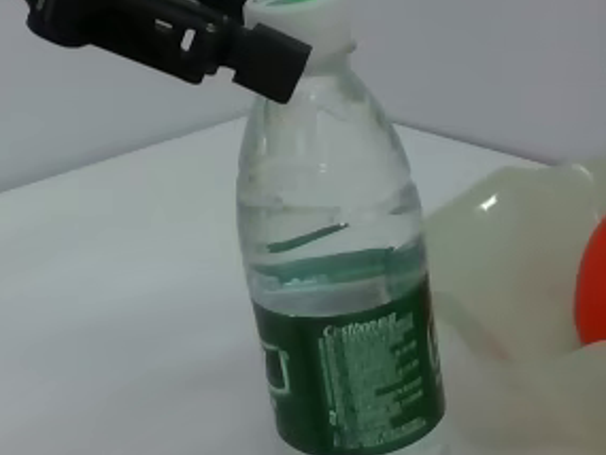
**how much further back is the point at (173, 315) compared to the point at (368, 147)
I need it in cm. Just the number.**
22.4

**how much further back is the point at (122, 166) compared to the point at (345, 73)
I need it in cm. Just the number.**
48.9

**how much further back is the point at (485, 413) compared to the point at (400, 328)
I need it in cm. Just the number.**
7.1

